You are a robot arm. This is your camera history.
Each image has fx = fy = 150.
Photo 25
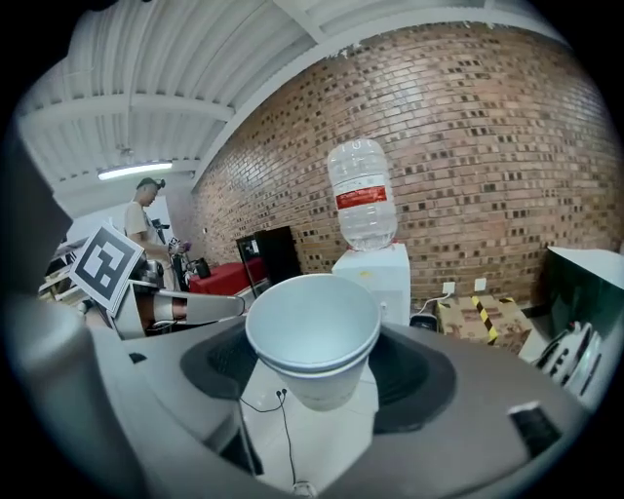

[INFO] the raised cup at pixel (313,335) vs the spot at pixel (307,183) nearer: the raised cup at pixel (313,335)
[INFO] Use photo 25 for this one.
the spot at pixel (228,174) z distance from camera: 170.9 centimetres
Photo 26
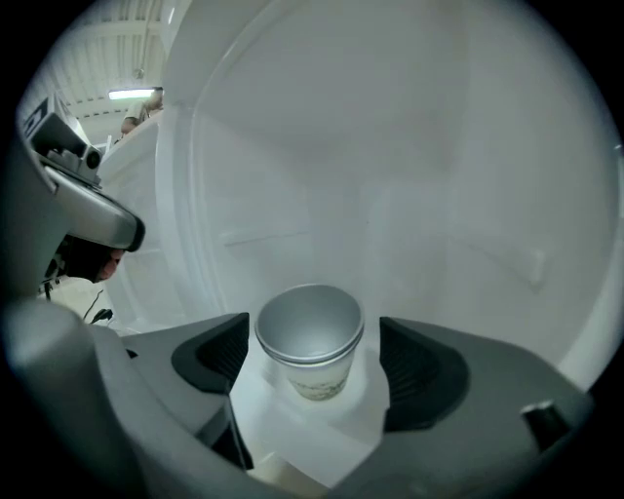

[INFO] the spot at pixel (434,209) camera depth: 18.1 centimetres
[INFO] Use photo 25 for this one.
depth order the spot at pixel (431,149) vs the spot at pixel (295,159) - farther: the spot at pixel (295,159)
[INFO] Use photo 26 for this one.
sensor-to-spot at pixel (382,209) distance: 21.1 centimetres
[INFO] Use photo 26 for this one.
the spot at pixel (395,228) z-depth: 21.1 centimetres
